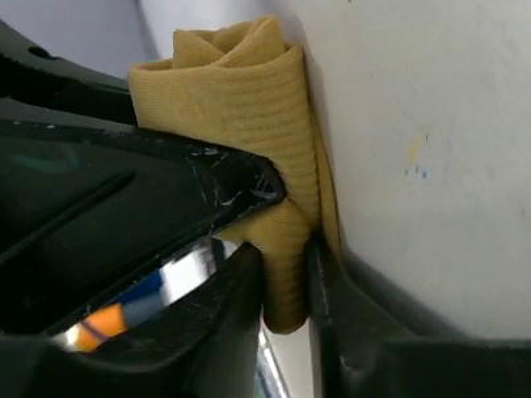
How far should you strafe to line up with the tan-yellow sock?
0.011 m left.

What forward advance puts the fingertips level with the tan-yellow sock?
0.007 m.

